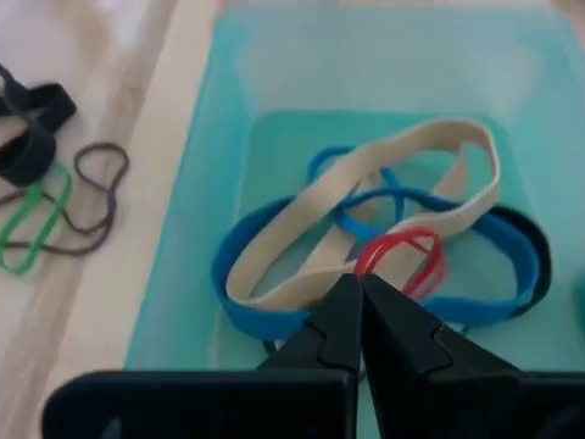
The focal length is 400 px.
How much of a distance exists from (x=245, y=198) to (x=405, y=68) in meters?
0.124

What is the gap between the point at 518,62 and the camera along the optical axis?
0.220 meters

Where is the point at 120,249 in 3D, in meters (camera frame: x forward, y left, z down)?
(0.214, 0.090, 0.016)

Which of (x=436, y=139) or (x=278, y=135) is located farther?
(x=278, y=135)

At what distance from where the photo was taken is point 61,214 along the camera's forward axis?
228 mm

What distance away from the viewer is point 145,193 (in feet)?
0.767

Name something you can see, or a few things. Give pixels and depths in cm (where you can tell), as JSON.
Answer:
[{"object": "bin", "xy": [561, 122], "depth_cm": 19.7}, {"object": "red rubber band", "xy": [400, 257]}]

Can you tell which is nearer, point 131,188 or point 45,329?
point 45,329

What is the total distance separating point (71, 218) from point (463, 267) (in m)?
0.213

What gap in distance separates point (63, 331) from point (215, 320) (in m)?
0.070

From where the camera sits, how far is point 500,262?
19.5 cm

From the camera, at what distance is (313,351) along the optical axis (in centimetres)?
6.3

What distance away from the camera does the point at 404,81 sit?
0.242 meters

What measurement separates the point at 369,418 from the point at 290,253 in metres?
0.085

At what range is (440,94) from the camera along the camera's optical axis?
0.247 meters

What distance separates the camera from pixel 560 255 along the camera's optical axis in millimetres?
193

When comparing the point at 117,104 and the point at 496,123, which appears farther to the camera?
the point at 117,104

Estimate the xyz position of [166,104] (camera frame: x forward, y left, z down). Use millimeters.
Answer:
(277, 86, -79)
